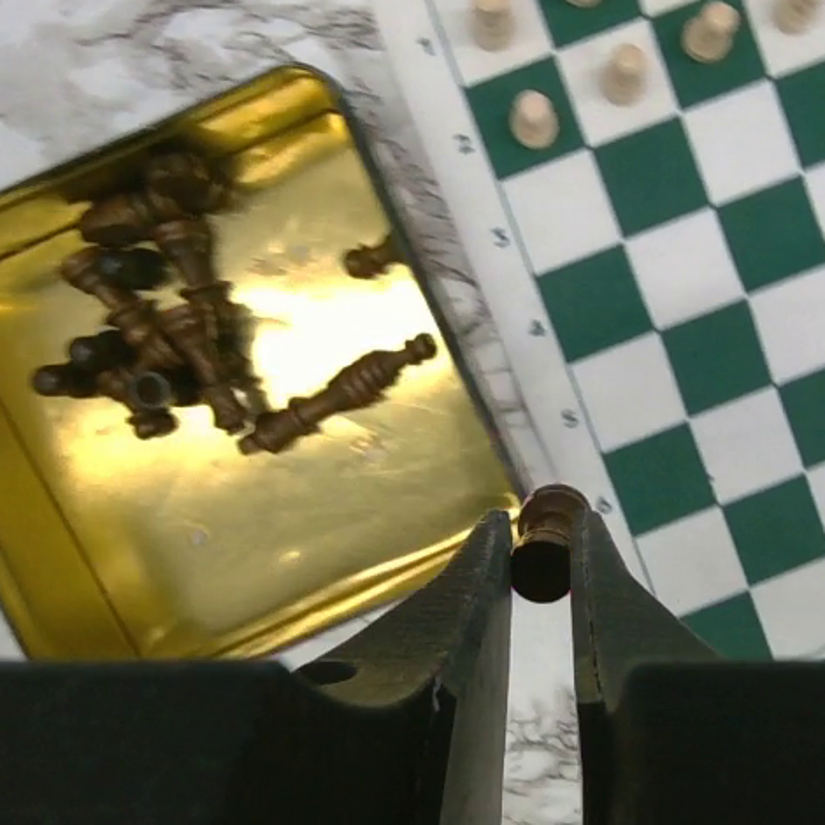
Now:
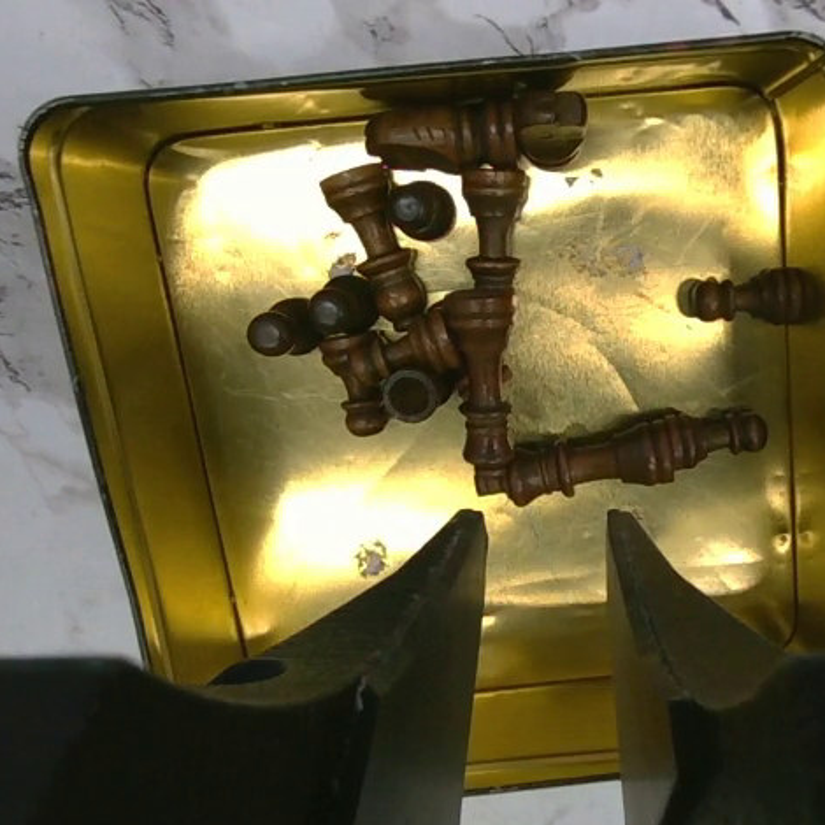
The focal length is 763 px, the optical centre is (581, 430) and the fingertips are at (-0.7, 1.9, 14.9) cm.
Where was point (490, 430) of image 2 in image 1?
[221, 397]
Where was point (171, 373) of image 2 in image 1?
[7, 441]
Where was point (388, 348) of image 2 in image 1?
[133, 366]
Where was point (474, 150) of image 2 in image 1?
[149, 214]
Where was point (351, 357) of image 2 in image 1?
[110, 381]
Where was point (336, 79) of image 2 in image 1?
[26, 188]
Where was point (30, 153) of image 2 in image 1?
out of view
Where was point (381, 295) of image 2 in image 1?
[126, 334]
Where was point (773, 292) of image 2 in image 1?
[390, 240]
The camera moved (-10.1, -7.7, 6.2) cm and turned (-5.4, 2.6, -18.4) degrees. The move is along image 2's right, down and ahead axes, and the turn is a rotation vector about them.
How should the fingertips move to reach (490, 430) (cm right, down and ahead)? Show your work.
In image 1: (221, 397)
Lens distortion: small
Corrected for the turn = (221, 397) rotated by (5.4, -2.6, 18.4) degrees = (214, 202)
Disparity in x = 214 - 490 = -276 px
Pixels from centre = 214 - 581 = -367 px
Depth = (focal length * move right - pixels from centre * move ahead) / disparity = (763 * (-10.1) - (-367) * 6.2) / (-276) = (-7706.3 - (-2275.4)) / (-276) = -5430.9 / (-276) = 19.7 cm
Right of the camera = (x - centre x) * depth / focal length = (490 - 581) * 19.7 / 763 = -2.3 cm
Down from the camera = (y - centre y) * depth / focal length = (430 - 430) * 19.7 / 763 = 0.0 cm
From the fingertips = (right, down, depth) - fingertips = (-2.3, 0.0, 19.7) - (-0.7, 1.9, 14.9) = (-1.6, -1.9, 4.8) cm
Between the fingers? no
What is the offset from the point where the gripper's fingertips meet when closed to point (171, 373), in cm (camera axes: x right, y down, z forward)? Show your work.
In image 1: (7, 441)
Lens distortion: small
Corrected for the turn = (7, 441) rotated by (5.4, -2.6, 18.4) degrees = (-18, 172)
Disparity in y = 172 - 373 = -201 px
Pixels from centre = 172 - 430 = -258 px
Depth = (focal length * move down - pixels from centre * move ahead) / disparity = (763 * (-7.7) - (-258) * 6.2) / (-201) = (-5875.1 - (-1599.6)) / (-201) = -4275.5 / (-201) = 21.3 cm
Right of the camera ~ -11.6 cm
Down from the camera ~ -1.6 cm
From the fingertips = (right, down, depth) - fingertips = (-11.6, -1.6, 21.3) - (-0.7, 1.9, 14.9) = (-10.9, -3.5, 6.4) cm
Between the fingers? no
